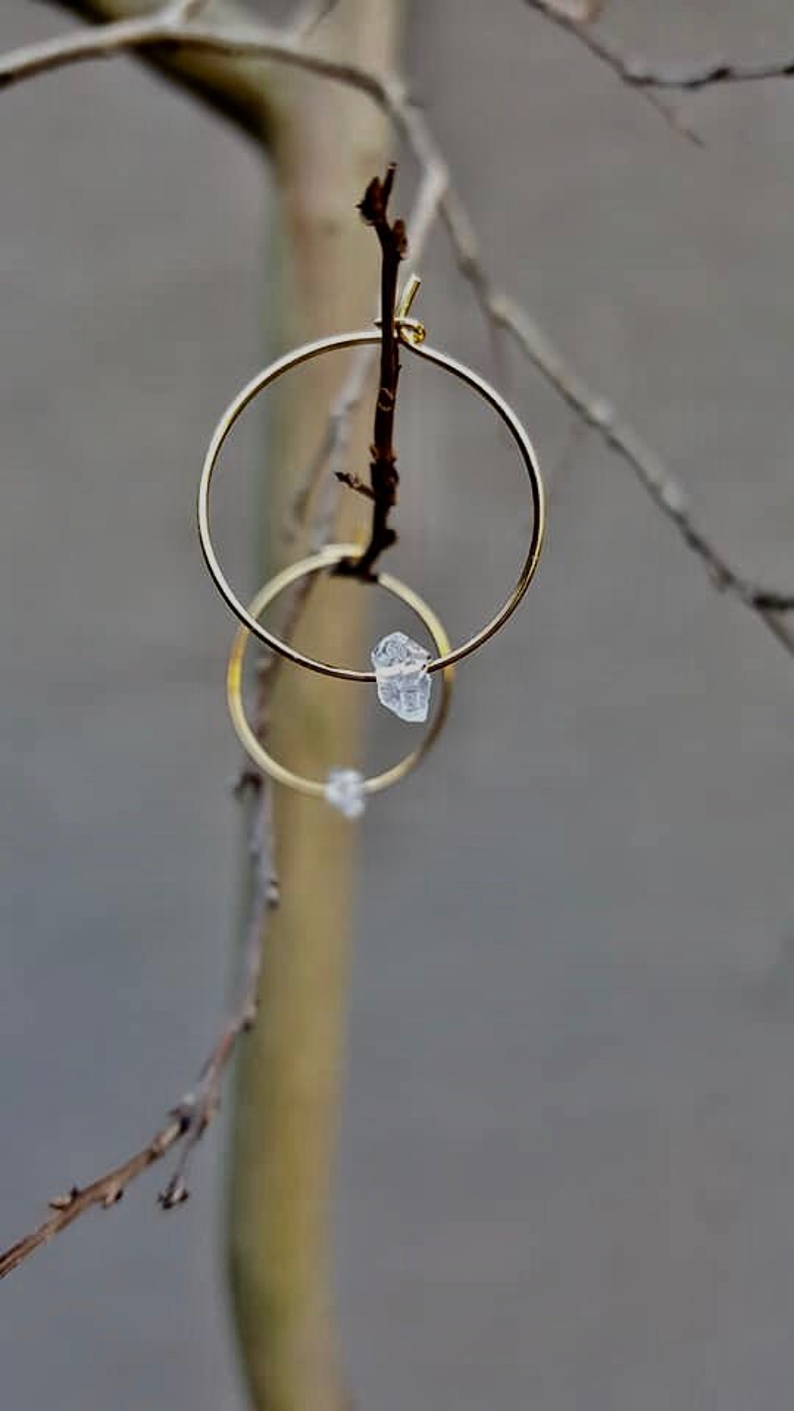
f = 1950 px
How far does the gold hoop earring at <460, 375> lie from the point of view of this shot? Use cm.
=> 17.2cm
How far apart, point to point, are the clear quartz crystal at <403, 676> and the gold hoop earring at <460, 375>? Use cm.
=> 2.7cm
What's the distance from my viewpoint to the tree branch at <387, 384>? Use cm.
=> 15.9cm
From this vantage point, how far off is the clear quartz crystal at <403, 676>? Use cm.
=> 17.4cm
